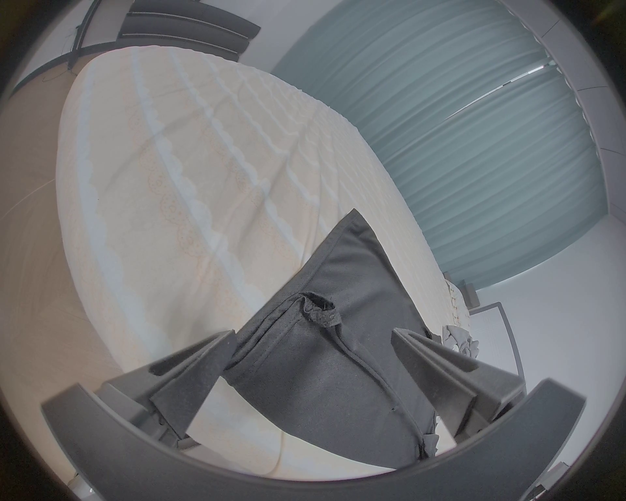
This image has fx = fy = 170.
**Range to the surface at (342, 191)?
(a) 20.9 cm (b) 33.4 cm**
b

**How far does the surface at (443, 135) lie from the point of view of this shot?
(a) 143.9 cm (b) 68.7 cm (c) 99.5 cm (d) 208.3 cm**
c

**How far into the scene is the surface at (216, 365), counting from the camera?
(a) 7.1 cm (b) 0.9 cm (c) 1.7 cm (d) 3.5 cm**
a

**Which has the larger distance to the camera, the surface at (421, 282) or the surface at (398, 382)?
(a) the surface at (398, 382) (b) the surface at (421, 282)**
b

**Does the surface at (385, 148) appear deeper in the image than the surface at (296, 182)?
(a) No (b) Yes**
b

